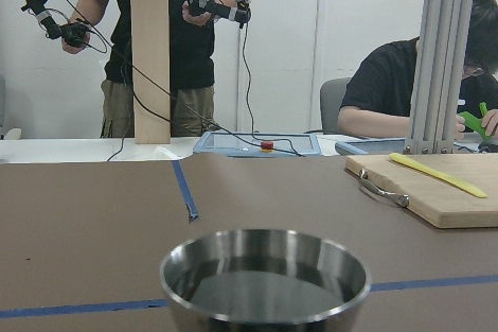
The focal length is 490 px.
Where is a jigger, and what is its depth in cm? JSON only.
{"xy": [264, 301], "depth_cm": 20.4}
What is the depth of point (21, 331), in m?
0.303
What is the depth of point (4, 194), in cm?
55.9
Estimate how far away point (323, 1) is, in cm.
261.4
